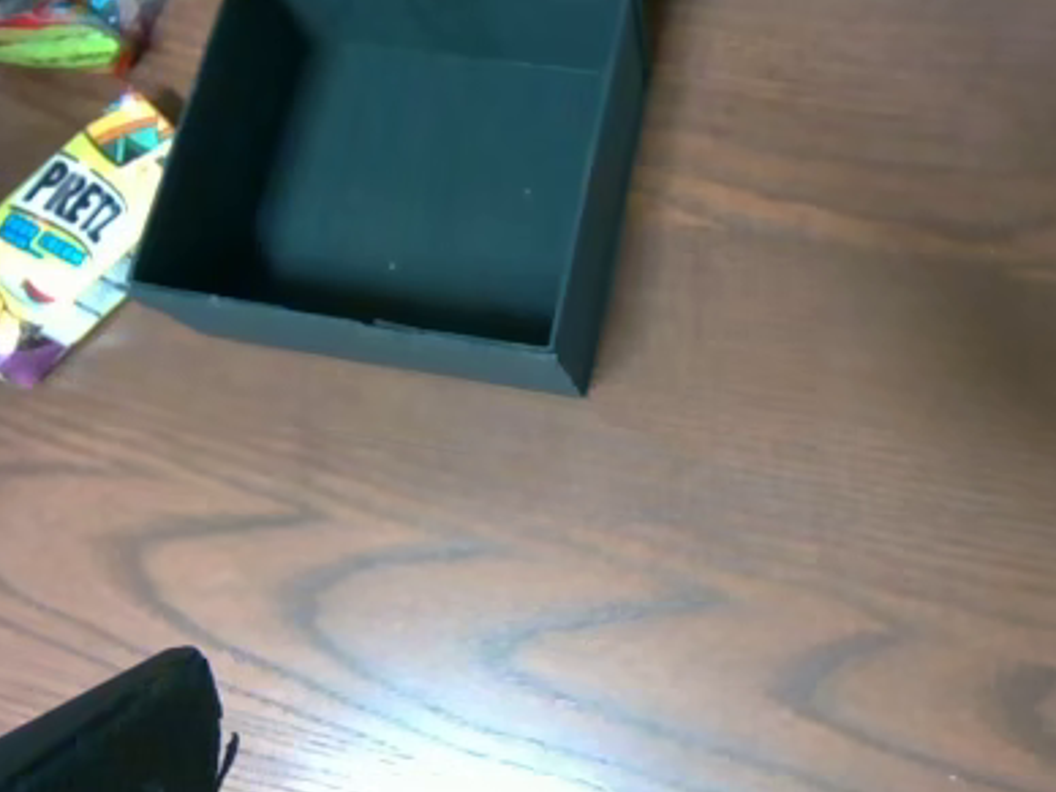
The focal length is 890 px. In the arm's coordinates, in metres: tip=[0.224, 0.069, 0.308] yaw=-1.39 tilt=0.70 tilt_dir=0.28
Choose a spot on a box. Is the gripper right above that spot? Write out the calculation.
Box: pixel (385, 221)
Spot straight below the gripper: (700, 652)
Gap right in the image ≈ -0.162 m
Gap up in the image ≈ 0.218 m
Image right, in the arm's axes = (cos(yaw), sin(yaw)) = (cos(-1.39), sin(-1.39)) = (0.180, -0.984)
Image up, in the arm's axes = (-sin(yaw), cos(yaw)) = (0.984, 0.180)
Move = gap right × image right + gap up × image up = -0.162 × (0.180, -0.984) + 0.218 × (0.984, 0.180) = (0.185, 0.199) m
Goal = tip + move = (0.224, 0.069) + (0.185, 0.199) = (0.409, 0.268) m
Length of the move = √(0.185² + 0.199²) = 0.272 m
Lined up (within 0.02 m)? 0.272 ≥ 0.02, so no
